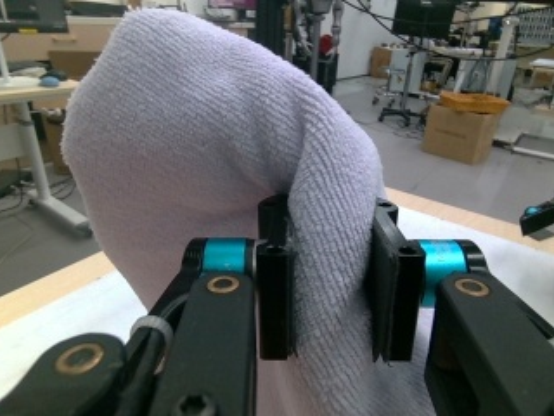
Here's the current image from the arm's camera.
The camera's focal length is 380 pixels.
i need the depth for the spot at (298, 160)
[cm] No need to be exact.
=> 9 cm.
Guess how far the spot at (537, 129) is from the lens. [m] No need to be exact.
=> 3.39 m.
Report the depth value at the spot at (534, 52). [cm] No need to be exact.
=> 307 cm.
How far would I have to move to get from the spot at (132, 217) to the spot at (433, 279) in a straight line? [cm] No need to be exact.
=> 8 cm.
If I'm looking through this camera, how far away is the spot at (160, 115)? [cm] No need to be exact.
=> 9 cm.
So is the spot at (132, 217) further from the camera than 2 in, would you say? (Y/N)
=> Y.
